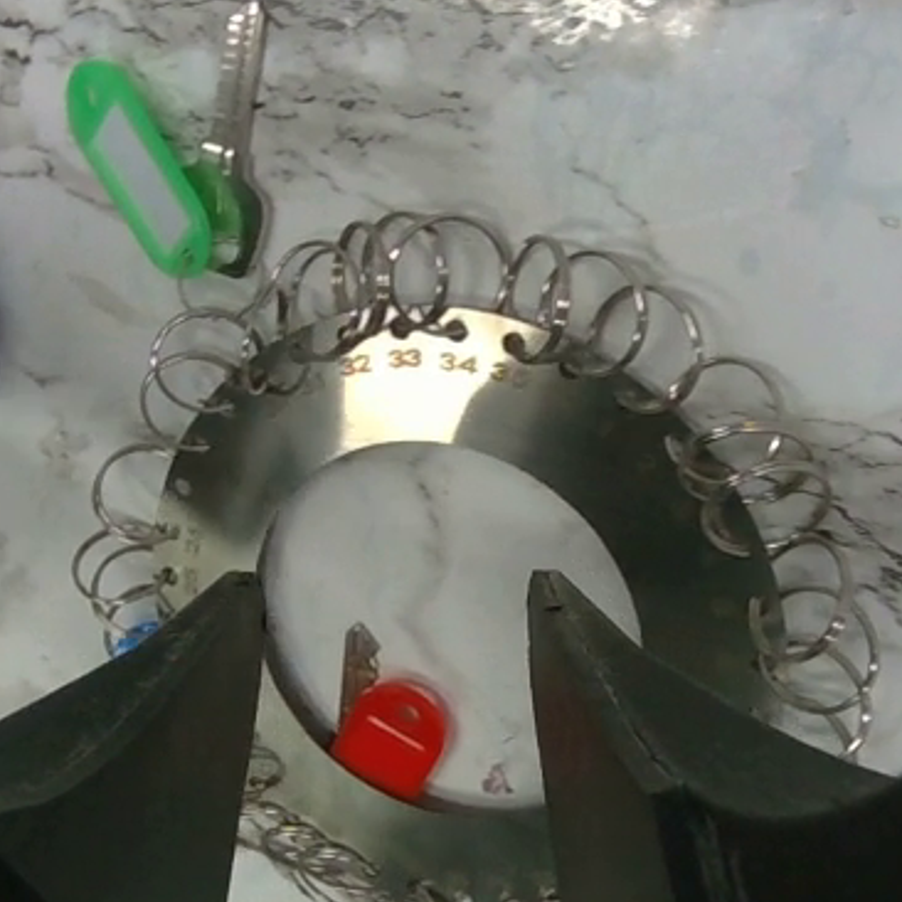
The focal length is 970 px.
If this photo were printed on thin paper and viewed through the back against a light, would the green-tagged key at x=119, y=139 appear to the left or right of the coil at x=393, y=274? -> right
After a horizontal flip (left swapped with right), which half of the image would the green-tagged key at x=119, y=139 be in, right or left? -> right
